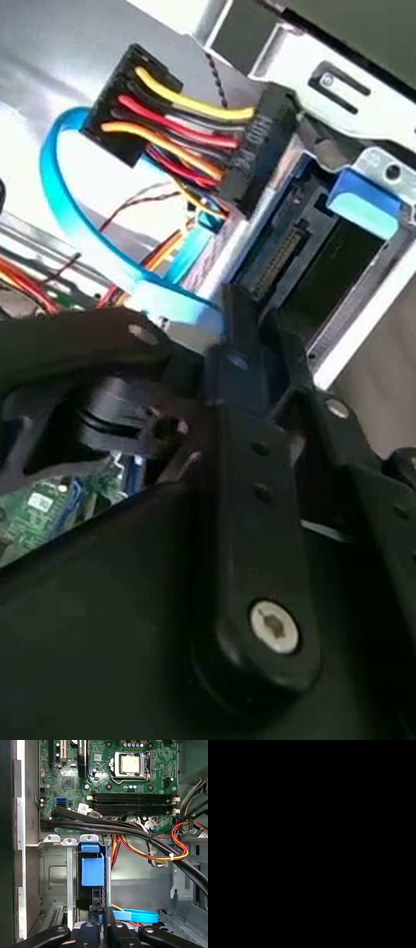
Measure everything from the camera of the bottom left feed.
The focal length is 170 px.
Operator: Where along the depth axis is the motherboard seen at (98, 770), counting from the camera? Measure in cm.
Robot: 30.2 cm
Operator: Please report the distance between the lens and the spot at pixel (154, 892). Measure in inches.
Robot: 13.2 in
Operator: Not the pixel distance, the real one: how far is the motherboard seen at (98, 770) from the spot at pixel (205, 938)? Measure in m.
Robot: 0.305 m
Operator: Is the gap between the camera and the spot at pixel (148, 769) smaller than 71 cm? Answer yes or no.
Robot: yes
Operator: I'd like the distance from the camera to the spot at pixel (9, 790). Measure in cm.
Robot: 13.2 cm
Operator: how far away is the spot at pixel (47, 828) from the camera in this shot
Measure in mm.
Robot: 284 mm
